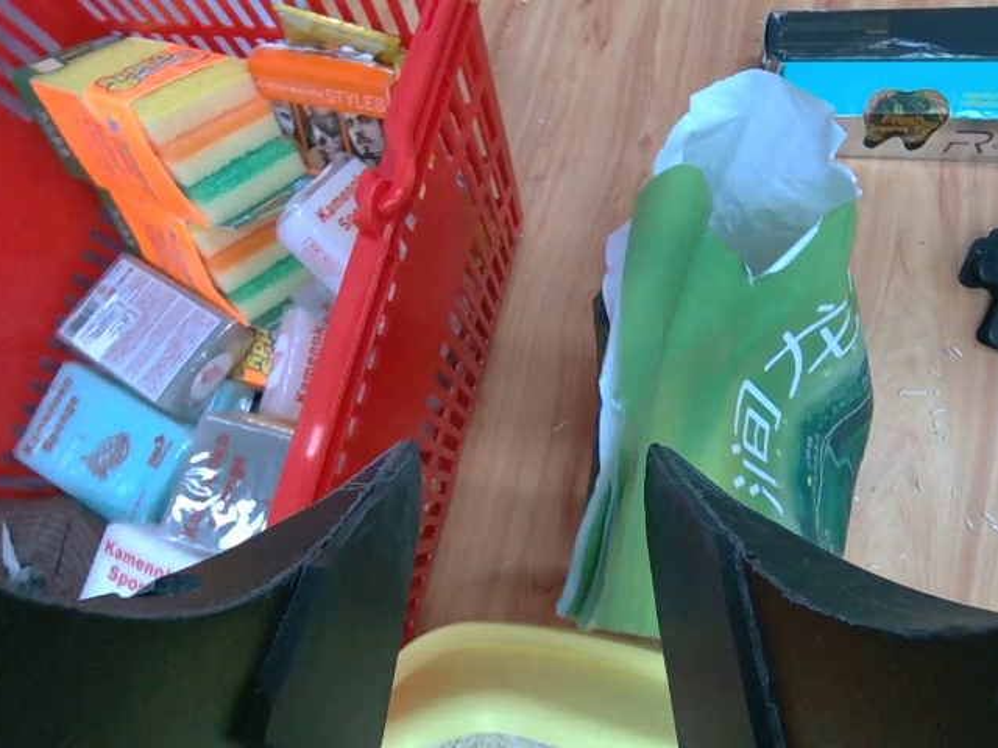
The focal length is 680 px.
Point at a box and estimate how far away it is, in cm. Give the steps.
Pixel: (945, 109)
Opposite edges: (946, 61), (946, 159)
Size in the image = 159 - 61 = 98 px
Real size: about 6.0 cm
Distance = focal length * real size / size in the image = 680 * 6.0 / 98 = 41.6 cm
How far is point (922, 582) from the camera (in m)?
0.393
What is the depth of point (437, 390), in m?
0.380
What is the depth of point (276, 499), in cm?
23.6
